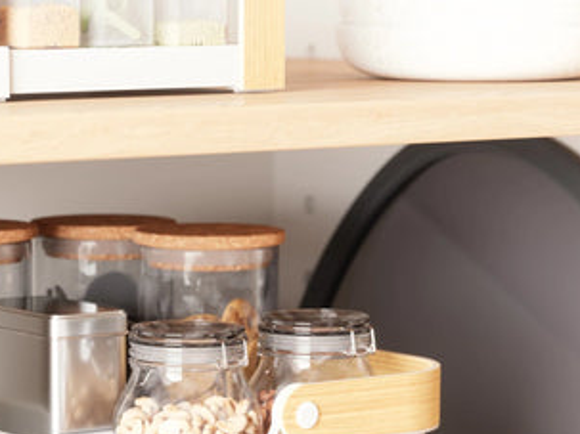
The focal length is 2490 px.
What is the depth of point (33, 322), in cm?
170.4
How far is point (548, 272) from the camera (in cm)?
186.1
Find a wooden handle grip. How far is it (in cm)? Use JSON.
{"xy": [368, 402], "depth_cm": 167.8}
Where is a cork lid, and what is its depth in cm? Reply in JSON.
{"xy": [209, 236], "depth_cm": 178.1}
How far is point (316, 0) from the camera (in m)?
2.156
